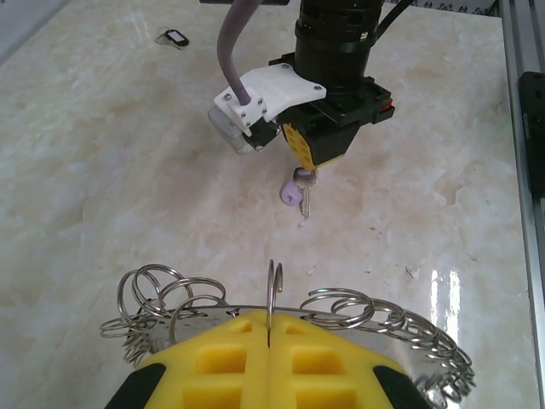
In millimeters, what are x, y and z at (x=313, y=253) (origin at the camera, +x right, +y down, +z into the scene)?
(46, 45, 327)

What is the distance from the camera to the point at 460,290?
0.999 ft

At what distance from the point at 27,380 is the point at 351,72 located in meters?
0.357

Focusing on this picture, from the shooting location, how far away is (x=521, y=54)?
0.473 meters

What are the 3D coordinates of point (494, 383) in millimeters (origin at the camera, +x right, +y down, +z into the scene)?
(183, 142, 266)

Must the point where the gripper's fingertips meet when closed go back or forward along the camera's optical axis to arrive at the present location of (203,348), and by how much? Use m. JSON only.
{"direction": "back", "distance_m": 0.023}

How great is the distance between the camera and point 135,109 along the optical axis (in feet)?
1.425

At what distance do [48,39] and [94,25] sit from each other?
72 mm

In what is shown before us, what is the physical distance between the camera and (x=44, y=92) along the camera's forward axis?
0.456m

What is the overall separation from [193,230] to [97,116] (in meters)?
0.220

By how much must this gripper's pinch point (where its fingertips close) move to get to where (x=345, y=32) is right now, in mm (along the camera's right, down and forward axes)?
(52, -151, 128)

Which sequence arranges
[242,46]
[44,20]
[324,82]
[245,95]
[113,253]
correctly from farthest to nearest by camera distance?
[44,20], [242,46], [113,253], [324,82], [245,95]

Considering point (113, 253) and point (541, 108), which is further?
point (541, 108)

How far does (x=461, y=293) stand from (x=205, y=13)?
1.775 feet

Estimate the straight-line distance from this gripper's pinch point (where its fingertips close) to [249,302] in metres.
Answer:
0.218

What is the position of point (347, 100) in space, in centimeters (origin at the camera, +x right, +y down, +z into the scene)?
(6.0, -8.0, 24.9)

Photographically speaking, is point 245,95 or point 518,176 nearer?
point 245,95

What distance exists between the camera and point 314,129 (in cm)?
27.4

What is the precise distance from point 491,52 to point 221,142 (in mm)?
411

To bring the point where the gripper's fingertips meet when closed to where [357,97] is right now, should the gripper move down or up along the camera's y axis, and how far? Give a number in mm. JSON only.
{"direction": "up", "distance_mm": 116}

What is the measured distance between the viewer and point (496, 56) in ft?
1.542

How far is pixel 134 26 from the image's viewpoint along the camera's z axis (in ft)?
1.742

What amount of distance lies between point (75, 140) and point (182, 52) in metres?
0.202

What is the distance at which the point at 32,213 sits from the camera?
35.8 cm

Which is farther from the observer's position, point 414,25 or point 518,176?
point 414,25

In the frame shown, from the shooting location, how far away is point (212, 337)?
74mm

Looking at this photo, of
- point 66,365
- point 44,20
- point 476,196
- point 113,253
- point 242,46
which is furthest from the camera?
point 44,20
